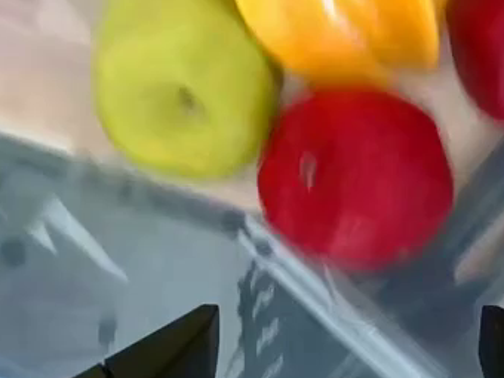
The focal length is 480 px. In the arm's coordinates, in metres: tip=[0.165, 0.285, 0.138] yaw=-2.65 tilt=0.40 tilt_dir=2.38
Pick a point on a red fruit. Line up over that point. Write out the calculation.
Red fruit: at (356, 174)
Going straight down, the gripper lands at: (311, 164)
Error right in the picture ≈ 0.014 m
Error up in the picture ≈ 0.001 m
Picture right, in the arm's axes = (cos(yaw), sin(yaw)) = (cos(-2.65), sin(-2.65)) = (-0.882, -0.472)
Picture up, in the arm's axes = (-sin(yaw), cos(yaw)) = (0.472, -0.882)
Move = error right · picture right + error up · picture up = 0.014 · (-0.882, -0.472) + 0.001 · (0.472, -0.882) = (-0.012, -0.007) m
Target = tip + move = (0.165, 0.285) + (-0.012, -0.007) = (0.153, 0.278) m
Distance to move = √((-0.012)² + (-0.007)²) = 0.014 m
Lined up before moving (within 0.02 m)? 0.014 < 0.02, so yes
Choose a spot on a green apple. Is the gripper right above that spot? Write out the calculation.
Green apple: at (187, 68)
Going straight down, the gripper lands at: (311, 164)
Error right in the picture ≈ -0.036 m
Error up in the picture ≈ 0.027 m
Picture right, in the arm's axes = (cos(yaw), sin(yaw)) = (cos(-2.65), sin(-2.65)) = (-0.882, -0.472)
Picture up, in the arm's axes = (-sin(yaw), cos(yaw)) = (0.472, -0.882)
Move = error right · picture right + error up · picture up = -0.036 · (-0.882, -0.472) + 0.027 · (0.472, -0.882) = (0.044, -0.007) m
Target = tip + move = (0.165, 0.285) + (0.044, -0.007) = (0.209, 0.278) m
Distance to move = √(0.044² + (-0.007)²) = 0.045 m
Lined up (within 0.02 m)? 0.045 ≥ 0.02, so no
